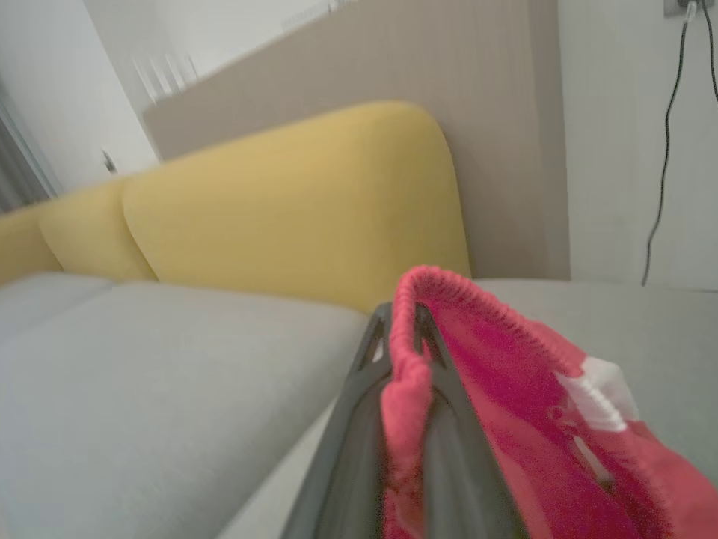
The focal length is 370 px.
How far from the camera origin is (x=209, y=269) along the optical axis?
112.8cm

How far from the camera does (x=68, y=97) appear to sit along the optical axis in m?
1.910

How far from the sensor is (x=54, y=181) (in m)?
2.660

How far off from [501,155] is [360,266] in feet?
1.274

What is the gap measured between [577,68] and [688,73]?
230 mm

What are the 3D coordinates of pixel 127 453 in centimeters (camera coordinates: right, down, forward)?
(-30.7, 24.5, 50.0)

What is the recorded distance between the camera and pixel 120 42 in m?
1.506

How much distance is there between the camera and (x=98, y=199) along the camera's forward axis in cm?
148.0

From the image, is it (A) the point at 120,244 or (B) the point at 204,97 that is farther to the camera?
(A) the point at 120,244

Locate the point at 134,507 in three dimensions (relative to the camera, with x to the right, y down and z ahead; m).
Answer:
(-0.259, 0.275, 0.428)

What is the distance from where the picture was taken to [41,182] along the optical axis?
2864 mm

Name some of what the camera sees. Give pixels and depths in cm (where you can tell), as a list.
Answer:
- beige panelled wall (489, 98): 72.8 cm
- wall socket (679, 4)

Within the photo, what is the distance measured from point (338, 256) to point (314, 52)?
1.813ft

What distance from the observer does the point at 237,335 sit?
2.340 feet

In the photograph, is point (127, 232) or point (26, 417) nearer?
point (26, 417)

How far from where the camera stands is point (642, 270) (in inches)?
36.54

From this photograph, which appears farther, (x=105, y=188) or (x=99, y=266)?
(x=99, y=266)

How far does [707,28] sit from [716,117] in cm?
18.1
